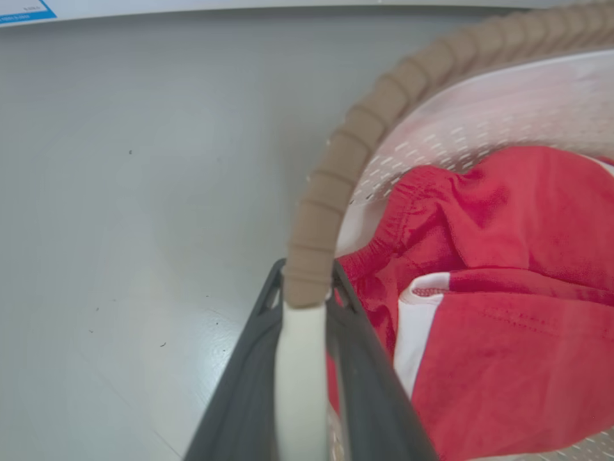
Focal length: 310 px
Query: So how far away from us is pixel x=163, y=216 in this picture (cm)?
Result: Roughly 18.1 cm
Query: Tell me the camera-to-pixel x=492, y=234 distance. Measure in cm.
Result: Roughly 13.7 cm
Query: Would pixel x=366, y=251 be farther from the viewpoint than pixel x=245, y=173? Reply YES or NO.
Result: NO
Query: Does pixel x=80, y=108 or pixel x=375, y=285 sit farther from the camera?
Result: Pixel x=80, y=108
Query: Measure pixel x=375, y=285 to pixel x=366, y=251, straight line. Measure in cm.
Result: Roughly 1.7 cm
